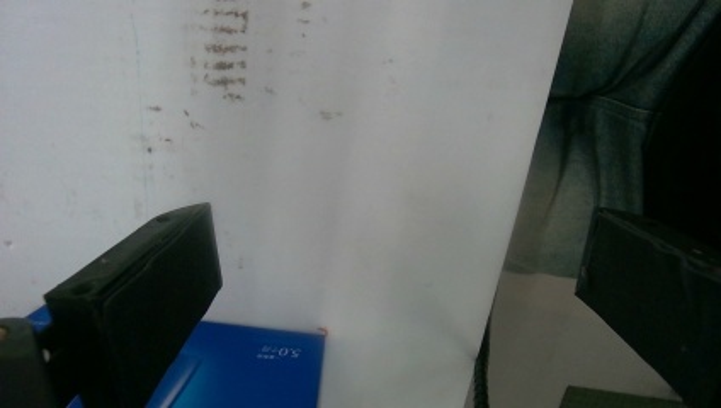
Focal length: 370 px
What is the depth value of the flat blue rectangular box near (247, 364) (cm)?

I'd estimate 28.1 cm.

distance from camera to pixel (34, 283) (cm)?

Maybe 31.0 cm.

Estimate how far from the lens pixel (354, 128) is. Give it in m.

About 0.277 m from the camera.

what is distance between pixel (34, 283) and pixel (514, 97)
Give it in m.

My estimate is 0.418 m.

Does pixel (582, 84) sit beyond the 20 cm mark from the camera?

yes

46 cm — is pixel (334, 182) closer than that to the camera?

yes

